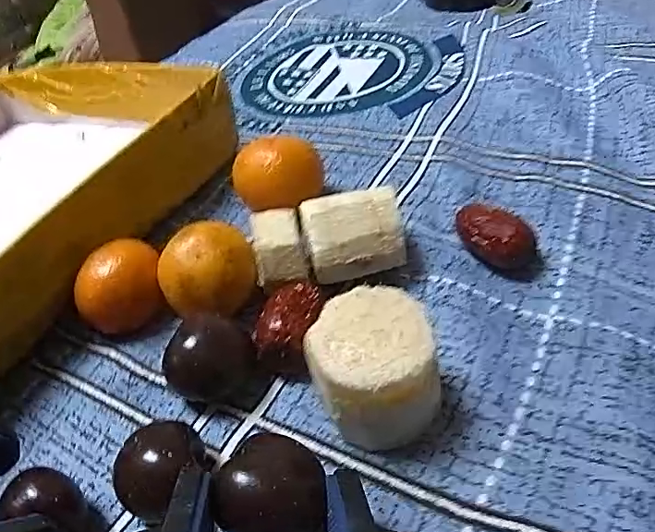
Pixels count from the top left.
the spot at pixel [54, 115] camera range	335 millimeters
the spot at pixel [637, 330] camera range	154 millimeters
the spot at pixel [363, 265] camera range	183 millimeters
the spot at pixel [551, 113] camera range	245 millimeters
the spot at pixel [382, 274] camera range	192 millimeters
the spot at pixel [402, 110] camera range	277 millimeters
